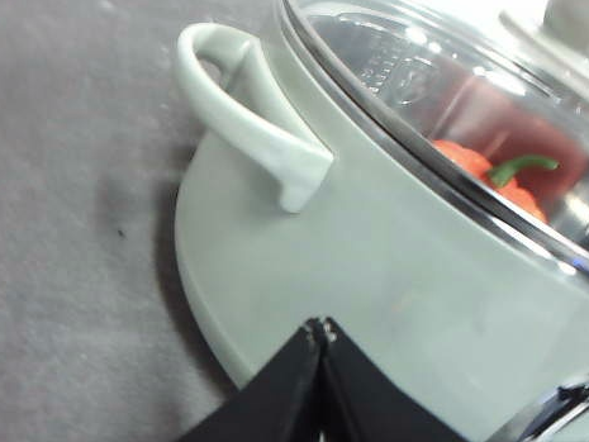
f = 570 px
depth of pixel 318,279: 18.6 cm
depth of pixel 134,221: 29.3 cm
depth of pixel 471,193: 15.4 cm
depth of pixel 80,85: 36.2 cm
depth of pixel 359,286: 17.7 cm
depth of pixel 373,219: 16.8 cm
